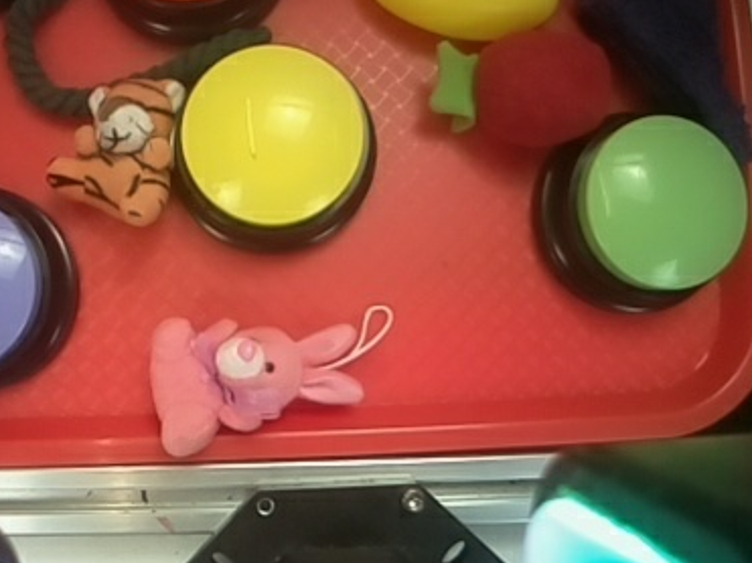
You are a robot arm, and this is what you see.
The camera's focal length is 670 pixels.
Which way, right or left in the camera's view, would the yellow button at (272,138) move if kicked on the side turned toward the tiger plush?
right

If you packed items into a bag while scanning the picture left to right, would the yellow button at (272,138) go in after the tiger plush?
yes

